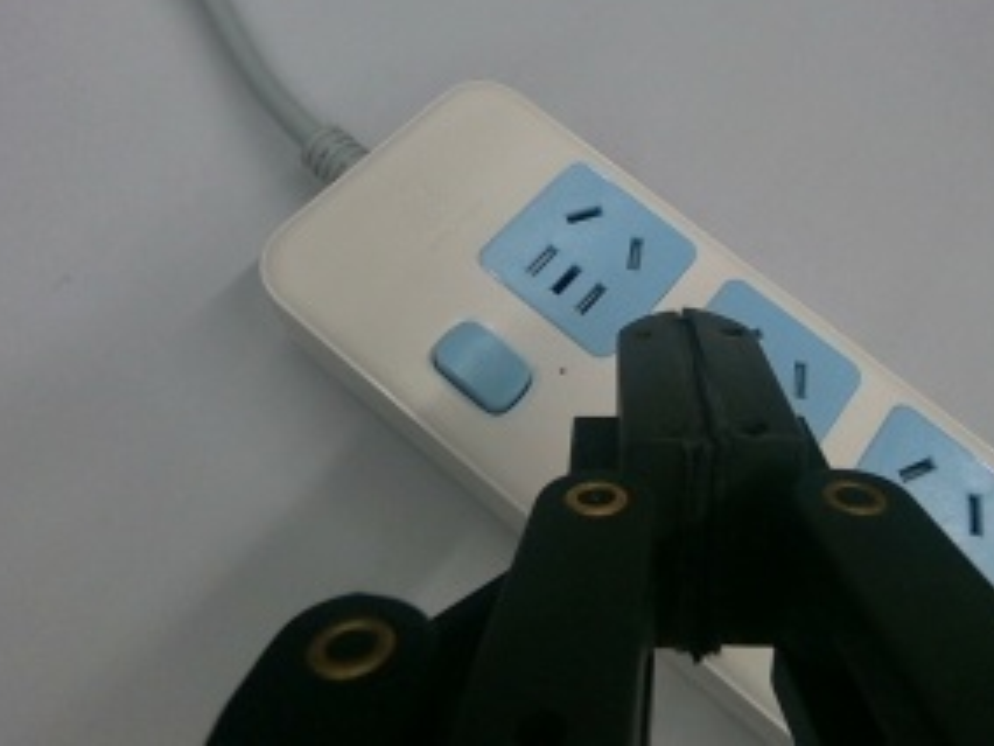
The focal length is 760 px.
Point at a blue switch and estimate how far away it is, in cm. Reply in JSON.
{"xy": [484, 369], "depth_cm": 14.3}
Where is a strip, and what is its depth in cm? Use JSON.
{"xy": [446, 236], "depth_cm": 15.4}
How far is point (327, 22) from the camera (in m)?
0.21
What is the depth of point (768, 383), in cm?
8.9
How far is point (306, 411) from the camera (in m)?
0.17
